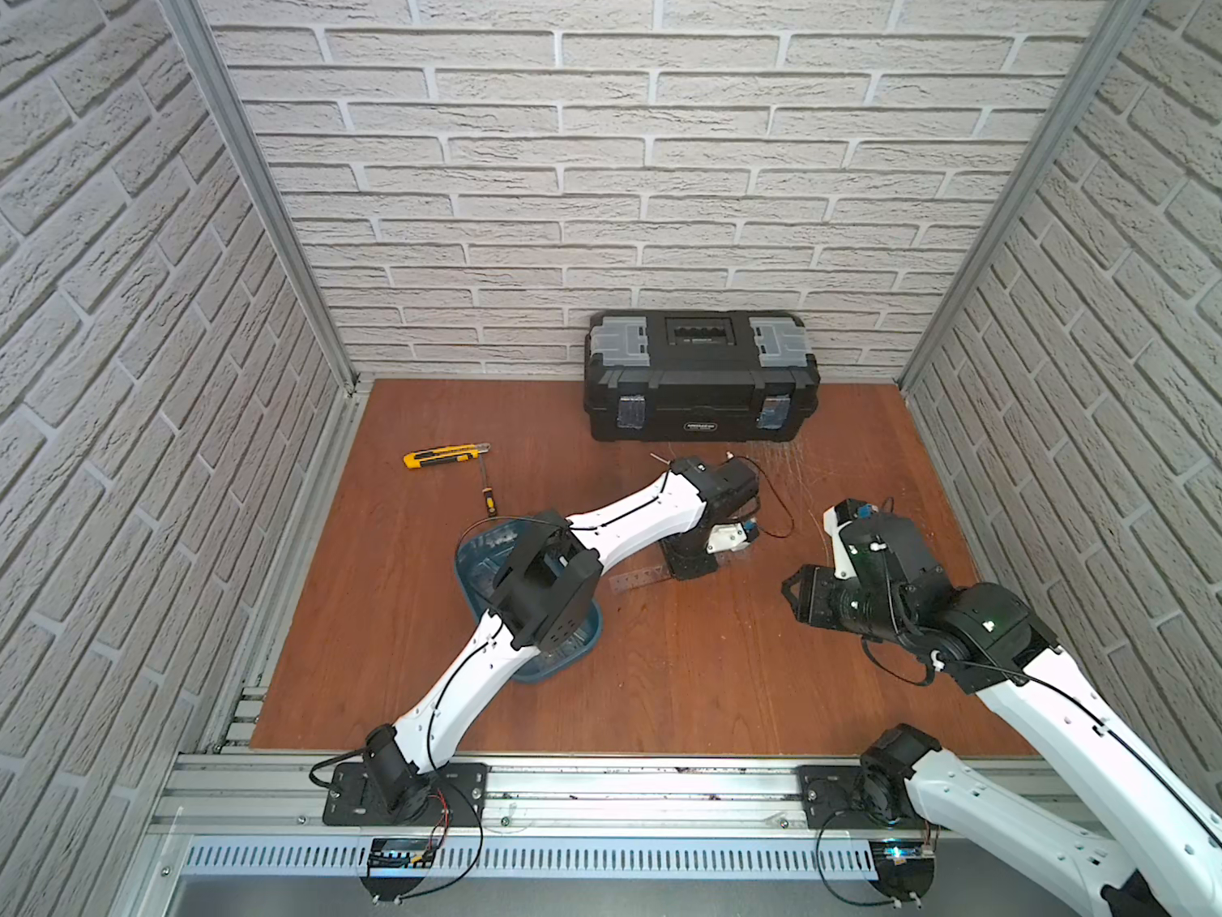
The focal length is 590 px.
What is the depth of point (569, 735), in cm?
80.6
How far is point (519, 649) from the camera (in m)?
0.61
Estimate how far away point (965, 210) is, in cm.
97.7
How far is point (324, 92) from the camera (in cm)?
84.0
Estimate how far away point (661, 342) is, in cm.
105.0
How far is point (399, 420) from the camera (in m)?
1.17
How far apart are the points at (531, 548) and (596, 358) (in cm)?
48.3
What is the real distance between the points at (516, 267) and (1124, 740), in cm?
98.6
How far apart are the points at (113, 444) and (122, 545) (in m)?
0.12
